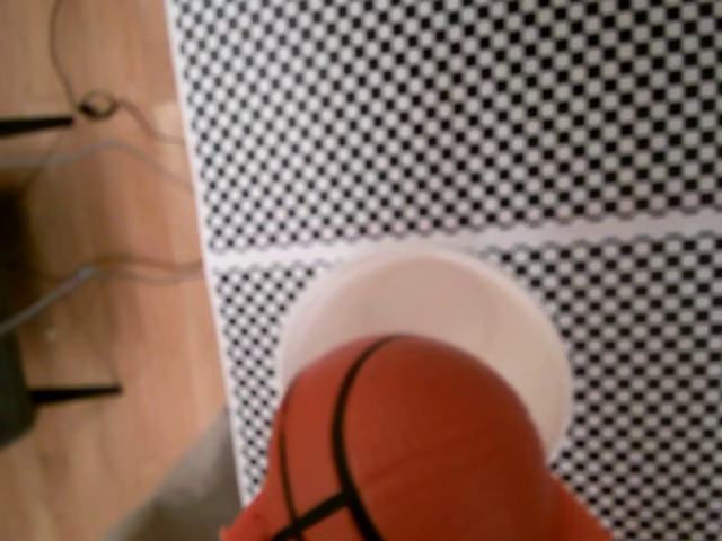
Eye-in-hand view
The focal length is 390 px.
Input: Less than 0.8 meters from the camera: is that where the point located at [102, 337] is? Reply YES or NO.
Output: NO.
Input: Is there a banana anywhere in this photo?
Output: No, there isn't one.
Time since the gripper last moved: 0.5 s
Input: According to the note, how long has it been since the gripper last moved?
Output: 0.5 s
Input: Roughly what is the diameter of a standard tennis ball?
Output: A standard tennis ball is about 6.7 centimetres across.
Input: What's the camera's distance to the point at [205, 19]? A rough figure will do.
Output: 0.22 meters.
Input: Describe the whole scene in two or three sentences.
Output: An orange-red ball-like object with black lines is in the foreground, overlapping a round white container. The container sits on a black-and-white checkered surface divided by a white strip. To the left is a light wood floor with cables and some dark furniture legs.
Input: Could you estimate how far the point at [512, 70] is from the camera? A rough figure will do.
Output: 0.20 meters.
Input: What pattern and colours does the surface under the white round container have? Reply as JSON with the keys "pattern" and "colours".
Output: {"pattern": "checkered", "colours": ["black", "white"]}
